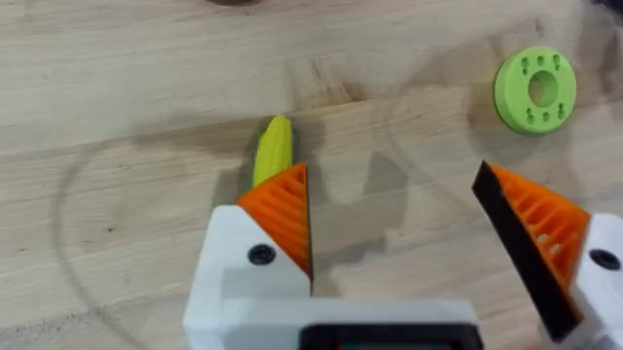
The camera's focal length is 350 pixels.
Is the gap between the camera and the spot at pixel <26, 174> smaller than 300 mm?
Yes

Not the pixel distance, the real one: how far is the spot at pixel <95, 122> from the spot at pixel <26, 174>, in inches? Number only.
2.1

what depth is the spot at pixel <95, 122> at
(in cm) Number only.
24.3

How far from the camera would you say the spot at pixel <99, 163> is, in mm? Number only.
235

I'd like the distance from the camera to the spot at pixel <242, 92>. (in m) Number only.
0.258

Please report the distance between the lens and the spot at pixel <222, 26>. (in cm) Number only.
25.7

